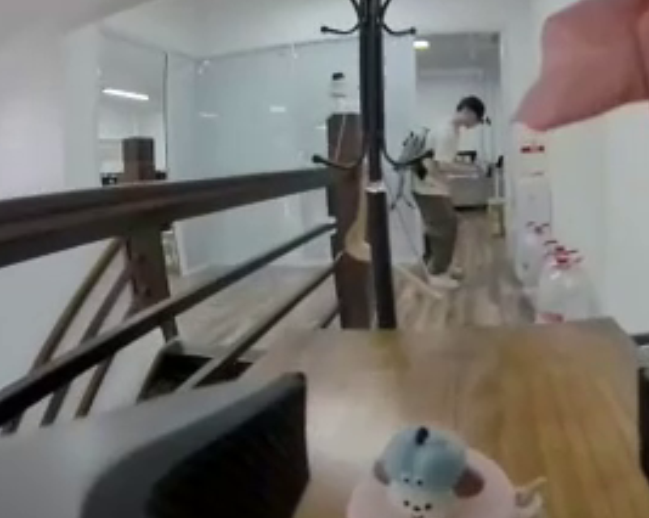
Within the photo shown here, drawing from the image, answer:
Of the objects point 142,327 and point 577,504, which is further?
point 142,327

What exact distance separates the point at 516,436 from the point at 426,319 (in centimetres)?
226.4

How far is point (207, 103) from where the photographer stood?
4021 mm

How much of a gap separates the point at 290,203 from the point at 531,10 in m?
3.05

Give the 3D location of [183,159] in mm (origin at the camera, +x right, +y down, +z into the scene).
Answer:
(-1530, -998, 4015)

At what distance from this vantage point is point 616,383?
355 millimetres

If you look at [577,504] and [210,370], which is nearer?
[577,504]

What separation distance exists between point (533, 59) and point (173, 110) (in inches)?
143.93

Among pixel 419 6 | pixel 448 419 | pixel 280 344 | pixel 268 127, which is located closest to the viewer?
pixel 448 419

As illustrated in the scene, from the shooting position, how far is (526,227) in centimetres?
238.4

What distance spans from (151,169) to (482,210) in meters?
4.85

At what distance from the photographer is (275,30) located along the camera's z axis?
11.310 feet

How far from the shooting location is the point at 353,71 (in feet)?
10.99

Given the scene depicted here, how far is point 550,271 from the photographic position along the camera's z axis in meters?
1.61

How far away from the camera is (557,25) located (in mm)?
140

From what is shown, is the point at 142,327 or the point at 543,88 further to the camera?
the point at 142,327

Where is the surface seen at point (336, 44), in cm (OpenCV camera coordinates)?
(-0.2, -207.1, 334.4)

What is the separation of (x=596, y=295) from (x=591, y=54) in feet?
6.01

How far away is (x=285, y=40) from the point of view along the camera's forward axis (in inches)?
135.60

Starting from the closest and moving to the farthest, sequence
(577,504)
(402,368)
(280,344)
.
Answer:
(577,504), (402,368), (280,344)

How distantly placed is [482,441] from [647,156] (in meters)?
1.62

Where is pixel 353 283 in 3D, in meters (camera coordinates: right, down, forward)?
(0.125, 0.108, 1.672)

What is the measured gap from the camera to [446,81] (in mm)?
4127
